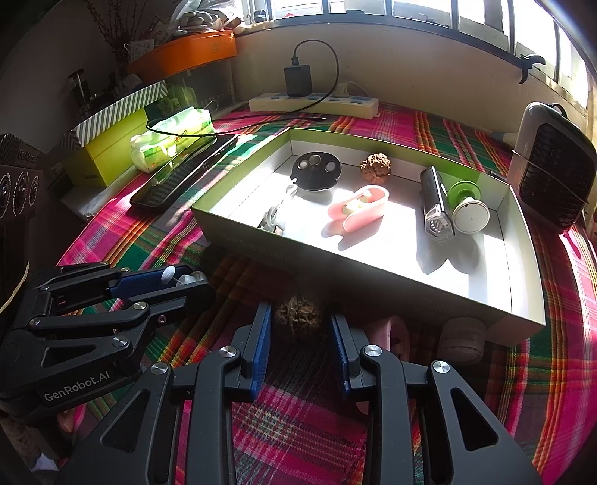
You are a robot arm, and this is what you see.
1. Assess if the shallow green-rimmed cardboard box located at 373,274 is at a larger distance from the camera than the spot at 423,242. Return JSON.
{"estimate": false}
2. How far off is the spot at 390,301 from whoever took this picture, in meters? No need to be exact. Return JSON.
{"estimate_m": 0.12}
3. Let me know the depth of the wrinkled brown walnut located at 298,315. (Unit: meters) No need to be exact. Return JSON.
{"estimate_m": 0.11}
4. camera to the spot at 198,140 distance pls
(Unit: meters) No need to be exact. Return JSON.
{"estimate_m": 0.30}
